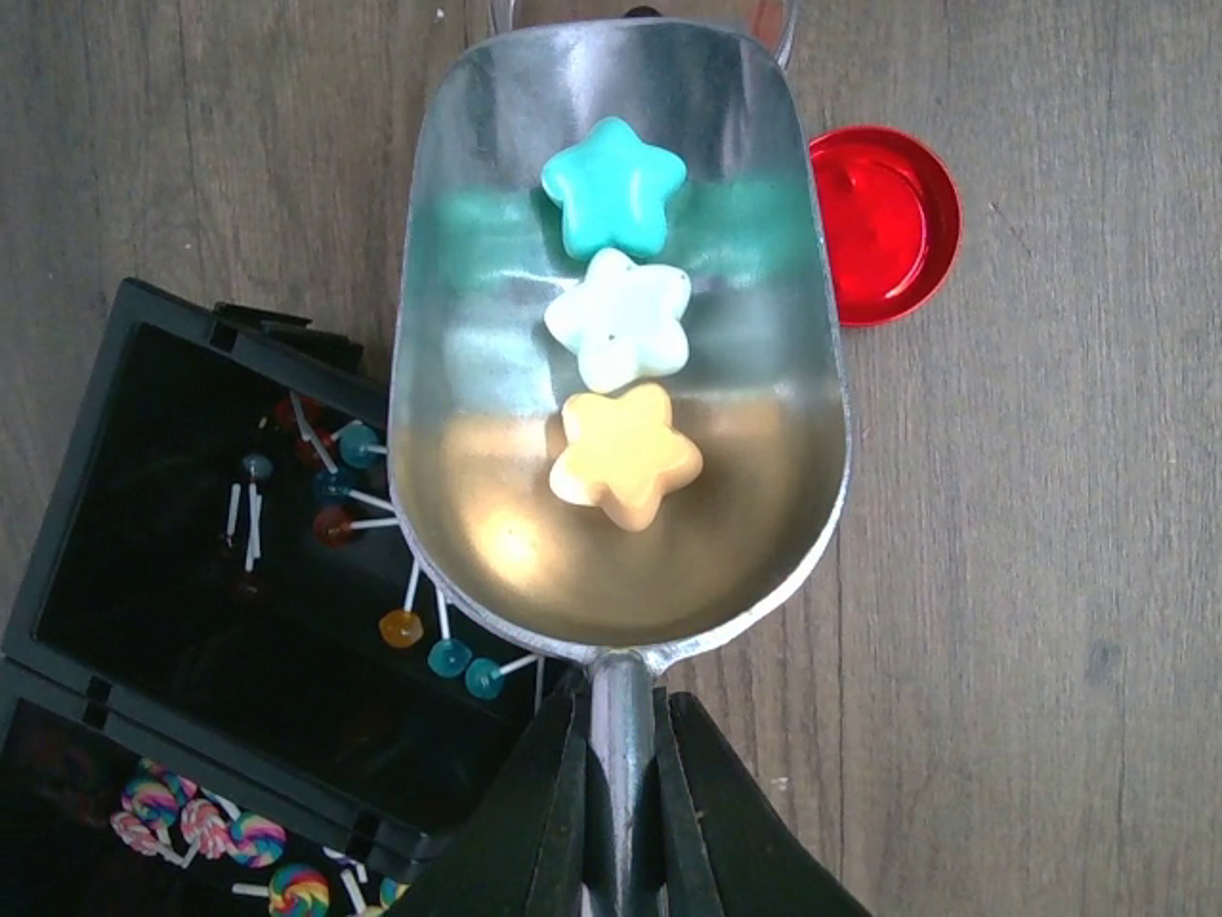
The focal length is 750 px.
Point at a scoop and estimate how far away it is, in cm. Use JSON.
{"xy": [583, 591], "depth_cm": 10.4}
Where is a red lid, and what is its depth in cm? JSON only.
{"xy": [888, 199], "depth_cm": 25.4}
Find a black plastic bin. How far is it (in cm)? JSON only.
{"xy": [281, 688], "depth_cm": 24.7}
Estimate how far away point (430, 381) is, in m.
0.11
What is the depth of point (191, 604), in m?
0.27
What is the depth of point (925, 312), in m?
0.26
